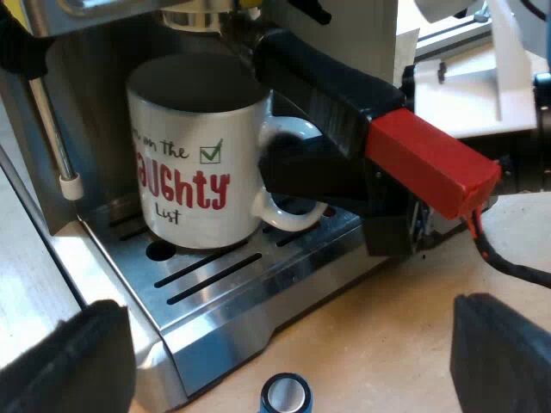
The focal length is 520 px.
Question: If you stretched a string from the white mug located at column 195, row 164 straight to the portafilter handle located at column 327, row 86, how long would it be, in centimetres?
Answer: approximately 10.1 centimetres

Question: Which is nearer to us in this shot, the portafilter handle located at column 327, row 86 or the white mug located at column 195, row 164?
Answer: the portafilter handle

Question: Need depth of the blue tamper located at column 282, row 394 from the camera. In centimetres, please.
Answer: approximately 24.9 centimetres

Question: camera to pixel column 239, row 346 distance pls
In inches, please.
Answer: approximately 12.4 inches

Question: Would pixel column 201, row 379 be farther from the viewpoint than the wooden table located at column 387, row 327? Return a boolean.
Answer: false

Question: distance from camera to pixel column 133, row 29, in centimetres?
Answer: approximately 29.4 centimetres

